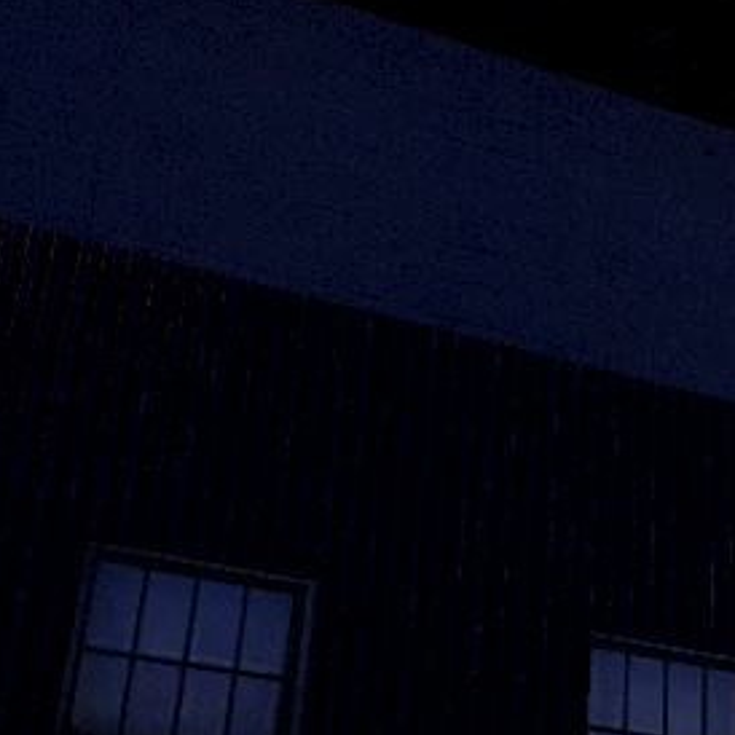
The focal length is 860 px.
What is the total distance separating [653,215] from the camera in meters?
7.71

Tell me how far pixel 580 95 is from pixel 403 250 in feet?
7.50

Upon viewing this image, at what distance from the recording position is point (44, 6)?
6388 mm

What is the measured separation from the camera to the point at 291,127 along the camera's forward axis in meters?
6.76

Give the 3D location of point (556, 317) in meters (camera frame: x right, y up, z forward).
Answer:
(1.37, 0.31, 6.99)

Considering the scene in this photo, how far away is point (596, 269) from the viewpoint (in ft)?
24.0

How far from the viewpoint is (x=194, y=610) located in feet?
17.2

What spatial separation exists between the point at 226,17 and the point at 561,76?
2.79 m

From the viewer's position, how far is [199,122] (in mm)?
6495

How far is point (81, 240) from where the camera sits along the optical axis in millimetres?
5808

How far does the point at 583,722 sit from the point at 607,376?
8.57 feet

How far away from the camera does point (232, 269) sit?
6136mm

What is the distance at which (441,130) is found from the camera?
286 inches

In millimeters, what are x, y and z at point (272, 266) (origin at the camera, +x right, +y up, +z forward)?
(-709, 663, 6261)

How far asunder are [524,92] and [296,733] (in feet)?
17.6

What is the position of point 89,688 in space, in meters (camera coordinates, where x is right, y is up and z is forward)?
(-1.71, -1.95, 4.83)
